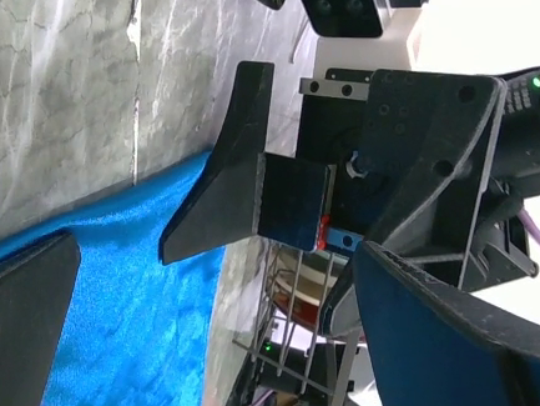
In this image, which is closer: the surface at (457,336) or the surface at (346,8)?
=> surface at (457,336)
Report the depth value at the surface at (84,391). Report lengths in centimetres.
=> 18.2
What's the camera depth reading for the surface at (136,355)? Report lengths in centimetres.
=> 22.9
